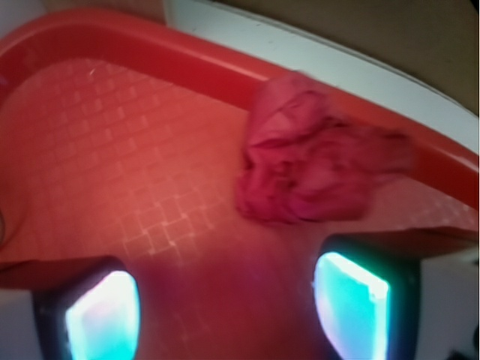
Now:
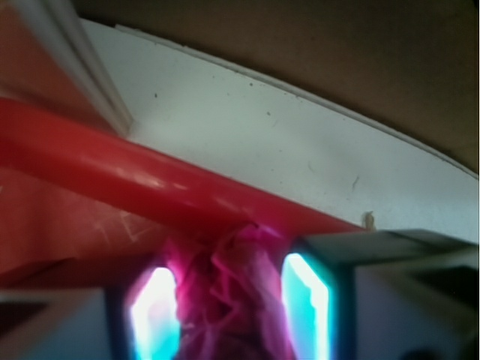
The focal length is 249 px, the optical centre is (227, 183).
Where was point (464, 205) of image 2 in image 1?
[434, 115]
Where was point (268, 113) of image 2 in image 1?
[272, 40]
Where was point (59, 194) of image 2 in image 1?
[133, 72]
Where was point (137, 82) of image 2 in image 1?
[185, 20]
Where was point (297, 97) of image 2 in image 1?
[293, 32]
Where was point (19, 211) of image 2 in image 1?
[106, 81]
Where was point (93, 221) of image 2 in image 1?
[154, 88]
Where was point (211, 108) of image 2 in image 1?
[232, 35]
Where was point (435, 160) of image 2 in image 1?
[404, 80]
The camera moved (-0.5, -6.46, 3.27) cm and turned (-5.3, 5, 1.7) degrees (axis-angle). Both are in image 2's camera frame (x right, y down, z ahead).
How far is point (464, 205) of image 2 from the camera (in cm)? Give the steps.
In image 1: (434, 115)
Lens distortion: too large to triangulate
Depth: about 10.3 cm
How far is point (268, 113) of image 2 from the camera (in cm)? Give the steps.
In image 1: (272, 40)
Lens distortion: small
With the camera's turn undone = (272, 40) rotated by (5.3, -5, -1.7) degrees = (247, 8)
Parallax in y = 8 - 113 = -105 px
Pixels from centre = 8 - 183 = -175 px
Depth = (focal length * move down - pixels from centre * move ahead) / parallax = (249 * (-6.46) - (-175) * 3.27) / (-105) = (-1608.54 - (-572.25)) / (-105) = -1036.29 / (-105) = 9.9 cm
